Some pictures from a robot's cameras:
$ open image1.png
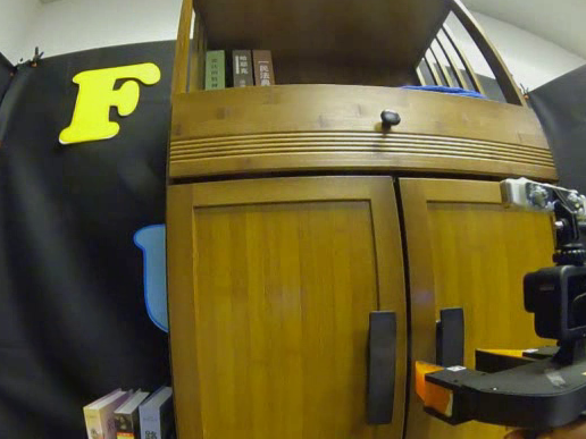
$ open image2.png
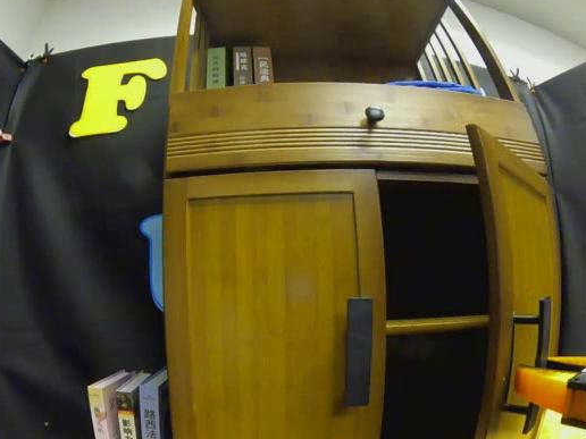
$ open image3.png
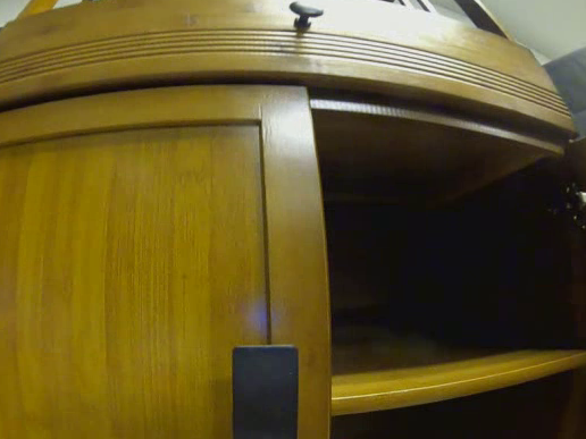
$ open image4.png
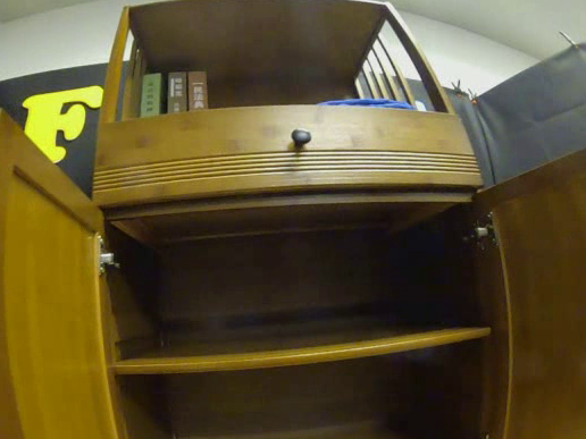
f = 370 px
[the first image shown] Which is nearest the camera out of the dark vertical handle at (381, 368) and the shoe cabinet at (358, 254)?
The dark vertical handle.
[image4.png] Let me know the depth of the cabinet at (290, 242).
880 millimetres.
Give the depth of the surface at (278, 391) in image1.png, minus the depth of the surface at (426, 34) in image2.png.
-417 millimetres.
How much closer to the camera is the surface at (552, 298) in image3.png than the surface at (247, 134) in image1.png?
103 millimetres.
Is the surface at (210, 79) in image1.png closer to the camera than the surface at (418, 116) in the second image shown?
No.
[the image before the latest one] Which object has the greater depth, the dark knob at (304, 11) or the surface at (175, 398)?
The dark knob at (304, 11).
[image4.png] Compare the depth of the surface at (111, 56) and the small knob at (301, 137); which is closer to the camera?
The small knob at (301, 137).
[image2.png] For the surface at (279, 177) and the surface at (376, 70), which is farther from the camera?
The surface at (376, 70).
